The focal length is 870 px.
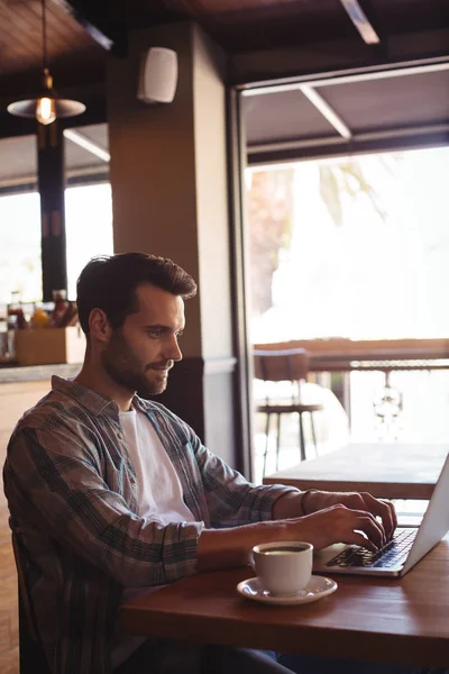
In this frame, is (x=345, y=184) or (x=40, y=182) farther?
(x=345, y=184)

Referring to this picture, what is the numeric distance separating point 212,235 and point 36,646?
3262mm

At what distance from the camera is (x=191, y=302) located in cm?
428

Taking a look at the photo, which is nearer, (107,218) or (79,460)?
(79,460)

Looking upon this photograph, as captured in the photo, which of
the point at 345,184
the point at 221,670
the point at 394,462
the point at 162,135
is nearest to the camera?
the point at 221,670

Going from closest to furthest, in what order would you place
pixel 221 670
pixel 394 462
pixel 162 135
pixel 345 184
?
pixel 221 670, pixel 394 462, pixel 162 135, pixel 345 184

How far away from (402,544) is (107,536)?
0.46 meters

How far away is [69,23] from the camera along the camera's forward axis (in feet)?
14.2

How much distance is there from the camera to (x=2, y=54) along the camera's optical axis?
474 cm

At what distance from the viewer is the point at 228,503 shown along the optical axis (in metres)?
1.70

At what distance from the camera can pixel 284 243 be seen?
16000 mm

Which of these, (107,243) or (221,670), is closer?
(221,670)

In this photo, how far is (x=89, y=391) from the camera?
1.49 meters

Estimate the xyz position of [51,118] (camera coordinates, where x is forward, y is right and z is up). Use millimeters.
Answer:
(3824, -763, 960)

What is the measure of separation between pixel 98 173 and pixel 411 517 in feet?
10.9

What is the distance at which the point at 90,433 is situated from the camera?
1.42 meters

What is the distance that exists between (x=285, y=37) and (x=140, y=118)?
85cm

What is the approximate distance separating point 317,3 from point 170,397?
2033mm

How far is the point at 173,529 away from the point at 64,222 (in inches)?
154

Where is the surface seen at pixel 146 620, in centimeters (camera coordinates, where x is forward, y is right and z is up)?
(104, -9, -34)

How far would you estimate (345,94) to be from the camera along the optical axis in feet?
18.1

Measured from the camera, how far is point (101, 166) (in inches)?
191

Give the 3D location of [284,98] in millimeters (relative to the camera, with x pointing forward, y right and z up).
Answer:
(5555, 384, 1523)
